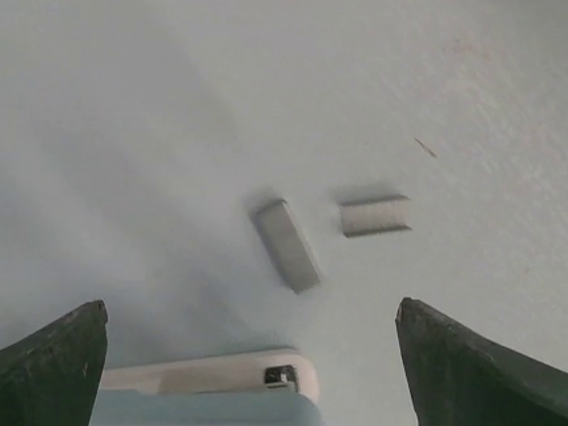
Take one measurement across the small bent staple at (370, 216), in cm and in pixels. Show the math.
Actual size ≈ 2.6 cm
Opposite edges: (340, 220), (406, 212)
Size in the image = √((406 - 340)² + (220 - 212)²) = 66 px
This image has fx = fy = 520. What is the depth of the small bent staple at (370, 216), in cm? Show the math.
Depth = focal length · actual size / size in the image = 520 · 2.6 / 66 = 20.5 cm
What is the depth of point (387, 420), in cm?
22.5
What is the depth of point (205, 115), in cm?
19.7
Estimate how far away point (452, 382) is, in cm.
10.7
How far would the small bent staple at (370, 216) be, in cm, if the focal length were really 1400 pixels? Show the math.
Depth = focal length · actual size / size in the image = 1400 · 2.6 / 66 = 55.2 cm
